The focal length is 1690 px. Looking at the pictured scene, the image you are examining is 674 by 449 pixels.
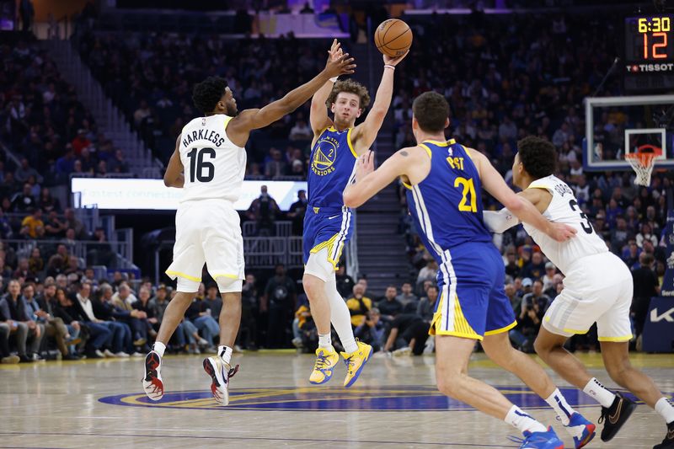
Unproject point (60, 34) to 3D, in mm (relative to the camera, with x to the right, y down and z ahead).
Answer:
(-8218, -5654, 50262)

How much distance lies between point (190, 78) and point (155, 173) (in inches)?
353

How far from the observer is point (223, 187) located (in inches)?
503

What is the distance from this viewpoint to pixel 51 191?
124 ft

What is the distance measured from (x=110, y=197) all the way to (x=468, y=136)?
9.61m

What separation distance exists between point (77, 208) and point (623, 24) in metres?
15.0

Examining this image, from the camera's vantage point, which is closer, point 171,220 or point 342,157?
point 342,157

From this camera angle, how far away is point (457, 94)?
46.4m

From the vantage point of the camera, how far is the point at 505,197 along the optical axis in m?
9.63

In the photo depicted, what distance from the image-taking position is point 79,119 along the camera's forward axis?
42.8 meters

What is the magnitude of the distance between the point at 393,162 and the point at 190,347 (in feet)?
72.0

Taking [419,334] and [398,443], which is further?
[419,334]

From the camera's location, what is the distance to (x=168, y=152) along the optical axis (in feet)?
136

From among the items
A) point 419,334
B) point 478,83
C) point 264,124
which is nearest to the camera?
point 264,124

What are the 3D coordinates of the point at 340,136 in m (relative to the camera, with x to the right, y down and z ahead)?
(0.03, -0.71, 13.75)

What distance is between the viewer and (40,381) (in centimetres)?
1968

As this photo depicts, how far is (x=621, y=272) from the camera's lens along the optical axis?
1065cm

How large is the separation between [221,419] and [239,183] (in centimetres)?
181

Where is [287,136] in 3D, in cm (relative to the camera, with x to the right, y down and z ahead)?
(-132, -234, 4518)

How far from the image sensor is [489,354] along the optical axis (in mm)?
10534

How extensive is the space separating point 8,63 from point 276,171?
913cm

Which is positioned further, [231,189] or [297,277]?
[297,277]

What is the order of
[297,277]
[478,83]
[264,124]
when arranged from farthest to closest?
[478,83], [297,277], [264,124]
